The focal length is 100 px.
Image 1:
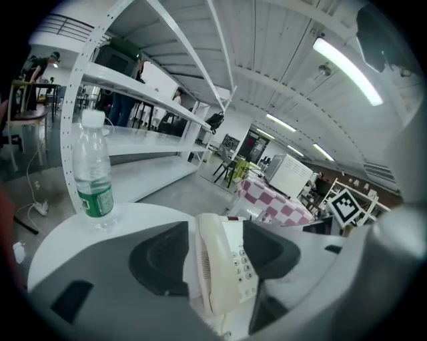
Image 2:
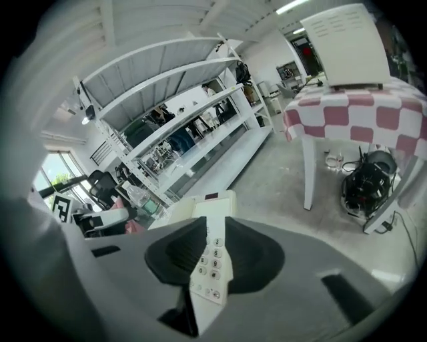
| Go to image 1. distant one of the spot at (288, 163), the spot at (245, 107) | spot at (245, 107) |
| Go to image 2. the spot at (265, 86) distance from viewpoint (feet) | 11.6 |
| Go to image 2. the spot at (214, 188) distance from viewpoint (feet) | 3.9 |
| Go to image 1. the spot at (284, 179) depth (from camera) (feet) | 2.2 |
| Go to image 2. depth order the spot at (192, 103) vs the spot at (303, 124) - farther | spot at (192, 103) |
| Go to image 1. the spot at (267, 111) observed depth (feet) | 11.5 |
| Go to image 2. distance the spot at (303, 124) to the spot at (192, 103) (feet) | 16.2 |
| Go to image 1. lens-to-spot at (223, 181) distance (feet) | 8.4 |
